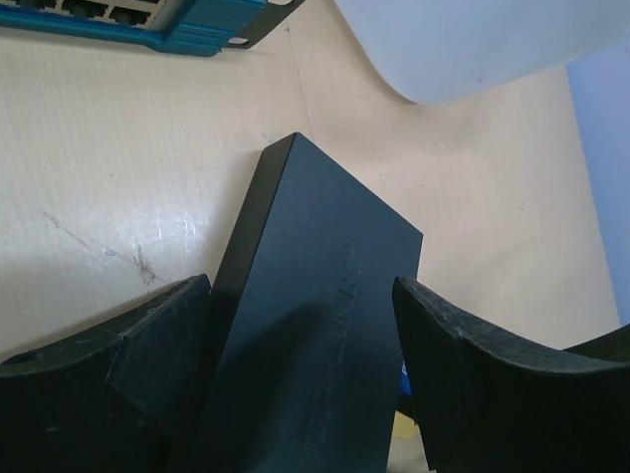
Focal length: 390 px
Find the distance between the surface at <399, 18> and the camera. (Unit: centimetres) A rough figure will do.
21
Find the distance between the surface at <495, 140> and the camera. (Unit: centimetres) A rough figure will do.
37
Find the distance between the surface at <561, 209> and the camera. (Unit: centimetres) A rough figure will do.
48
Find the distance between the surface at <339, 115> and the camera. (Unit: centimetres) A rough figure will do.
22
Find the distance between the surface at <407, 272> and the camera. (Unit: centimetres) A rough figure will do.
20
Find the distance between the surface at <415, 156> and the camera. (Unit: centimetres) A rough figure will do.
27
